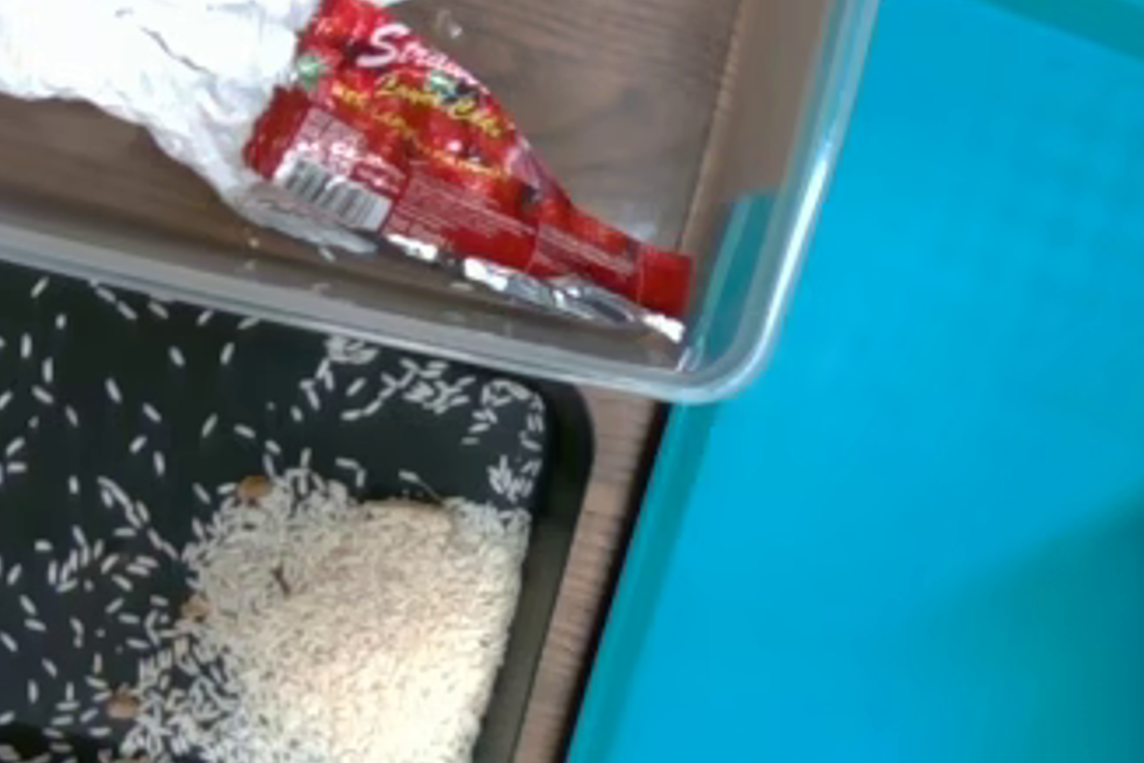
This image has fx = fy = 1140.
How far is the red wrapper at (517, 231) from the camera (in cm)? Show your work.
Actual span ≈ 11.9 cm
Edges: (295, 75), (644, 320)
Span in pixels = √((644 − 295)² + (320 − 75)²) = 426 px
Distance = focal length × actual span / span in pixels = 1140 × 11.9 / 426 = 31.8 cm
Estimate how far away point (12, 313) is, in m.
0.341
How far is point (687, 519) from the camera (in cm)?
37.4
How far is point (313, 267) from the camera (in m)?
0.336
